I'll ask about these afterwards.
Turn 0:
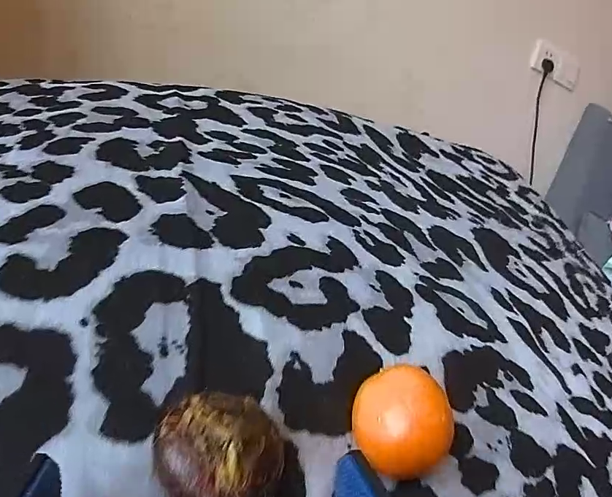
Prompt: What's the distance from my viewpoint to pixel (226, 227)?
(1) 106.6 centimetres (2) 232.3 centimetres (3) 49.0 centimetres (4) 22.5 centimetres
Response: (4) 22.5 centimetres

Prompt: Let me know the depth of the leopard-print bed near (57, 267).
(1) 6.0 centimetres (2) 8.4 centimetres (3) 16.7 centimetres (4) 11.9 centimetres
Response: (3) 16.7 centimetres

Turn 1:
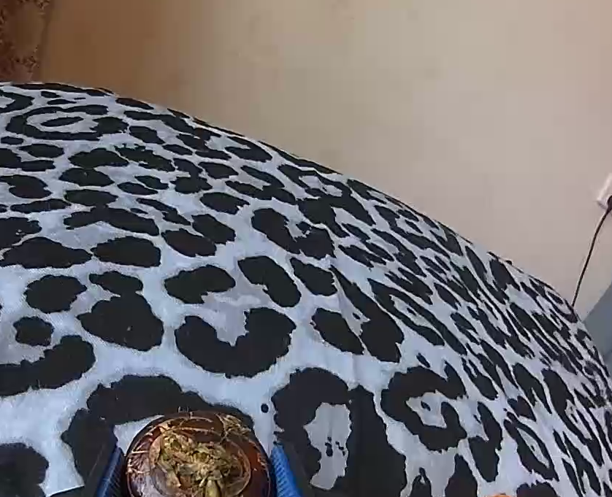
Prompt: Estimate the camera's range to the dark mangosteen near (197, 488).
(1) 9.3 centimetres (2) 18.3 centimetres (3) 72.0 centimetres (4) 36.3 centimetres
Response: (1) 9.3 centimetres

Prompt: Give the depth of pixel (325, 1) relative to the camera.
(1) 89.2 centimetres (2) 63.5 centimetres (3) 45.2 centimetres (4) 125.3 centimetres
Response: (1) 89.2 centimetres

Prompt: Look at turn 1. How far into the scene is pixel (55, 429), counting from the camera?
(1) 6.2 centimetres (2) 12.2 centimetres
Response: (2) 12.2 centimetres

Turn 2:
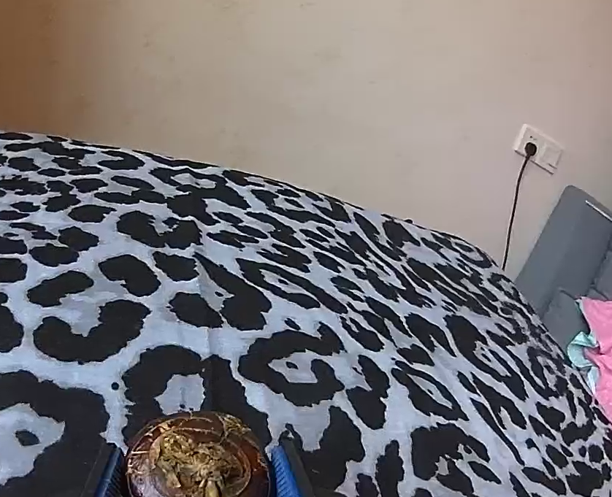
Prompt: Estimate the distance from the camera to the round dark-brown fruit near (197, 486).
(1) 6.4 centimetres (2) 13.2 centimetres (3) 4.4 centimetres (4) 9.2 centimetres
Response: (4) 9.2 centimetres

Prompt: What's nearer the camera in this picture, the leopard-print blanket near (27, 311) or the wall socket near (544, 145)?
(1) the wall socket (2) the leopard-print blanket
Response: (2) the leopard-print blanket

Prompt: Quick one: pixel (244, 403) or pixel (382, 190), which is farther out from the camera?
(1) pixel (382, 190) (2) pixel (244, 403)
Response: (1) pixel (382, 190)

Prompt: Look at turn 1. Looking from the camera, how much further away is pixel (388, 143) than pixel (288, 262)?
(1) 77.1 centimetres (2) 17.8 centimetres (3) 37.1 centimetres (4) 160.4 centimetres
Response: (1) 77.1 centimetres

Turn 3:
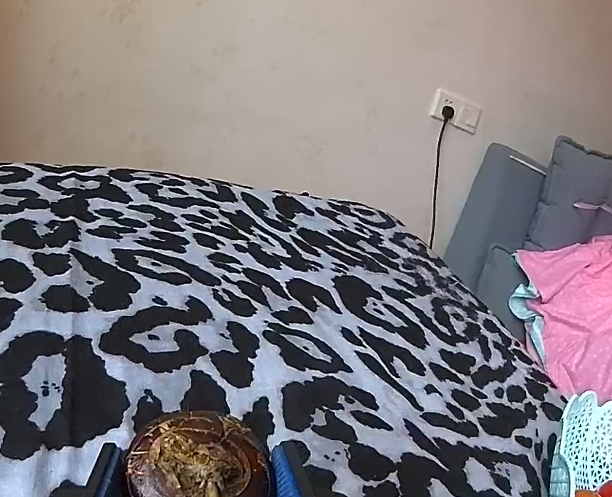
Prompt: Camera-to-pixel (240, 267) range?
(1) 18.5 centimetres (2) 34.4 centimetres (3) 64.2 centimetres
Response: (2) 34.4 centimetres

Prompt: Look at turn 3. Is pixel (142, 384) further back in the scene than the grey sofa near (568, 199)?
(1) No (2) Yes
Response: (1) No

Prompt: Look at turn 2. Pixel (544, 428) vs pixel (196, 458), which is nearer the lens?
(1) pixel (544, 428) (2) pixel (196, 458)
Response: (2) pixel (196, 458)

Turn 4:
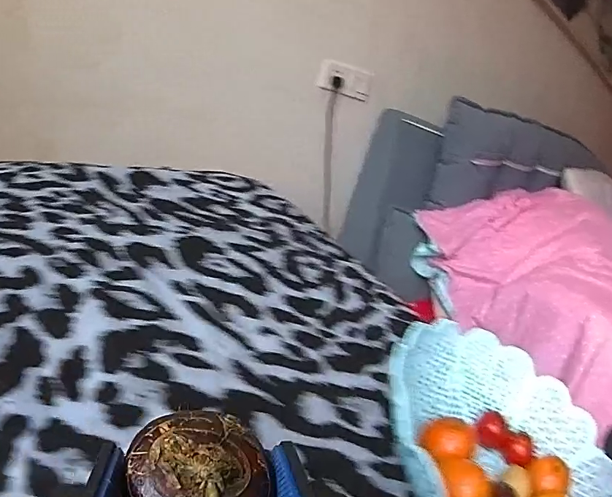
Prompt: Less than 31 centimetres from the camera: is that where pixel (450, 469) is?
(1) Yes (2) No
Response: (1) Yes

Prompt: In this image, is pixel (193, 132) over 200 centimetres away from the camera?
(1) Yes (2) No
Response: (2) No

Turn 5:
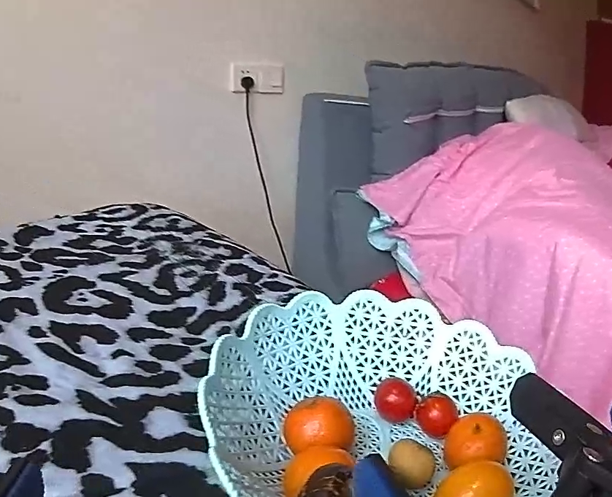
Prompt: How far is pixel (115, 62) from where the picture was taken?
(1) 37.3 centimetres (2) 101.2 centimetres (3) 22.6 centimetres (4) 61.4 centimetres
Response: (2) 101.2 centimetres

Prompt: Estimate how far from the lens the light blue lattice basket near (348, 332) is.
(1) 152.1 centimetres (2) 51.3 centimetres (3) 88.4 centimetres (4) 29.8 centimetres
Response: (4) 29.8 centimetres

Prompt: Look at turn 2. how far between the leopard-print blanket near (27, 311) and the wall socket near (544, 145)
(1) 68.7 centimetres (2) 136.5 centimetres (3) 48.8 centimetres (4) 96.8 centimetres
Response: (2) 136.5 centimetres

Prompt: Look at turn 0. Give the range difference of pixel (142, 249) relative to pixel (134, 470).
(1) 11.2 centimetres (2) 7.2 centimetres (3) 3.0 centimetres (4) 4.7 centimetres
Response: (2) 7.2 centimetres

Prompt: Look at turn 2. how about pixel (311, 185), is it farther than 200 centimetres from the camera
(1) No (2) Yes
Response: (1) No

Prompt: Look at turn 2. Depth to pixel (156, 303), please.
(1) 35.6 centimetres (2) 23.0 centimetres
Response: (2) 23.0 centimetres

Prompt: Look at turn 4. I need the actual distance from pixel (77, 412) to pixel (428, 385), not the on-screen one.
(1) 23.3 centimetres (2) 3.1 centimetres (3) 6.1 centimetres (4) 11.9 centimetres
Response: (1) 23.3 centimetres

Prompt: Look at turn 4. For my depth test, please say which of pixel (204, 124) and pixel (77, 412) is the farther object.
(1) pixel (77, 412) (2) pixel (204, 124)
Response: (2) pixel (204, 124)

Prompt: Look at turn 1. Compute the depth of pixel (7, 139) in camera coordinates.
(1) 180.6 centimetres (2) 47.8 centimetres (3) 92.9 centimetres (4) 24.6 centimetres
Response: (4) 24.6 centimetres

